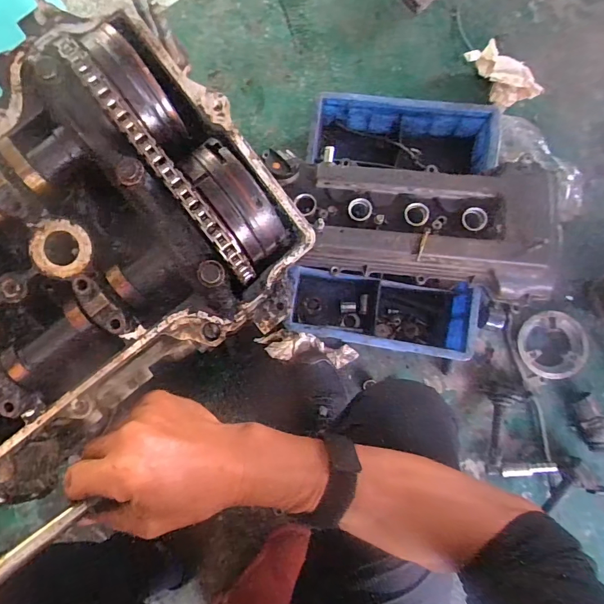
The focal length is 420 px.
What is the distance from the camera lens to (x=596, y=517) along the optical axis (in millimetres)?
766

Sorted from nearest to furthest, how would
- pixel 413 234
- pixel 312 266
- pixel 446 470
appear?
pixel 446 470 → pixel 413 234 → pixel 312 266

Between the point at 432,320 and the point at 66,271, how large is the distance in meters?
0.64

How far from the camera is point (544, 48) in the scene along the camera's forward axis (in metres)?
0.90

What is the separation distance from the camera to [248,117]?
93.7cm

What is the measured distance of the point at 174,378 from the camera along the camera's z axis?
0.78 m

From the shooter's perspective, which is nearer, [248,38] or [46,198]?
[46,198]

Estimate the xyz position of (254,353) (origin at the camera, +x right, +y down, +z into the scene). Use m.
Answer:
(-0.091, 0.098, 0.771)

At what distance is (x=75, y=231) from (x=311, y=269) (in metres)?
0.48

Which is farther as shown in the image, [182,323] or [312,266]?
[312,266]

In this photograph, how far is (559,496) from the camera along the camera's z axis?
0.77 m

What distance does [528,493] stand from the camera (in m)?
0.77

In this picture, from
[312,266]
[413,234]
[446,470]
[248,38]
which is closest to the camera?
[446,470]

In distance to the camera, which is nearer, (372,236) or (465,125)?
(372,236)

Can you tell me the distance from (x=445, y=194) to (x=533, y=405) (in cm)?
40.9

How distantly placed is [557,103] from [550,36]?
0.459 feet

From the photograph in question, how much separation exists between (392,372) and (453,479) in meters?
0.50

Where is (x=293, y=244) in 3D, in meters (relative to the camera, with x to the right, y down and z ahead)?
(-0.007, -0.041, 0.299)

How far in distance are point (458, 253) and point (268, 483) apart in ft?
1.67

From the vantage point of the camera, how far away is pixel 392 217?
67.3cm

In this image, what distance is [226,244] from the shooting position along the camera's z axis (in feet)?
0.95

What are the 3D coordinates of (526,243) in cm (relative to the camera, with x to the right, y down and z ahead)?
(31.4, -8.1, 61.8)

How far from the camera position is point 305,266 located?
73.2 centimetres
